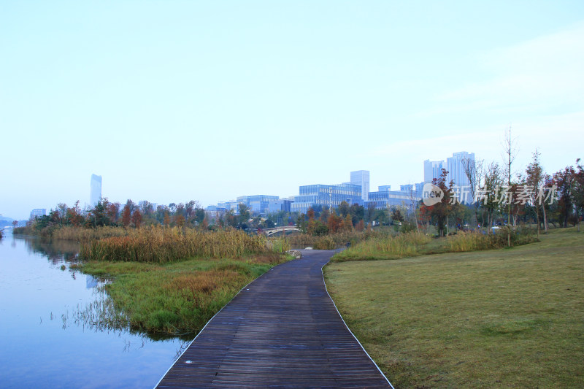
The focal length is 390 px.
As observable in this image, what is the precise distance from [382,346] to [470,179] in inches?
1079

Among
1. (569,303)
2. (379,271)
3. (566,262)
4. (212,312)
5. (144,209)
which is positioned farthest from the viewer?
(144,209)

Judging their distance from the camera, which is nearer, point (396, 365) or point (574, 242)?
point (396, 365)

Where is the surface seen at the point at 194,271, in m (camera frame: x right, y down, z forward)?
(-3.25, 2.56, 12.98)

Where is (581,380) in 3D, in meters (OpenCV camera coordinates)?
(2.72, 1.75, 3.65)

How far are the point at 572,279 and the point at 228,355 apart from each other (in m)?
6.97

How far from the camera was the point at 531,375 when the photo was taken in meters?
3.91

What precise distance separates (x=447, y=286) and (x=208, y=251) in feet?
36.5

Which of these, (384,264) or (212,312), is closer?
(212,312)

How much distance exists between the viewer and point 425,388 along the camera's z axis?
4078 mm

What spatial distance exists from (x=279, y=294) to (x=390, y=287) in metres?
2.71

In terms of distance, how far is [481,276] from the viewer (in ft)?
31.1

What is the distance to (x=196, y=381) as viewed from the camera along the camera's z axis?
4105mm

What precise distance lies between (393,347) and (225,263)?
9240mm

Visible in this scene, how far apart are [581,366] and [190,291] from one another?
763 cm

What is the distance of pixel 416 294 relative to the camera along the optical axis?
837 cm

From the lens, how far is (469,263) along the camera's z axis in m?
12.2

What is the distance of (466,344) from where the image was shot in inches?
199

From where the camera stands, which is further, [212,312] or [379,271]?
[379,271]

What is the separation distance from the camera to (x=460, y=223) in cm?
4162

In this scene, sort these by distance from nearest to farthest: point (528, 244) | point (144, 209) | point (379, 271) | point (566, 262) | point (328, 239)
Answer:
point (566, 262) < point (379, 271) < point (528, 244) < point (328, 239) < point (144, 209)

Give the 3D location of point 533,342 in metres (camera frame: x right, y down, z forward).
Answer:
(2.94, 1.80, 4.73)

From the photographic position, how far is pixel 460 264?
39.7 ft
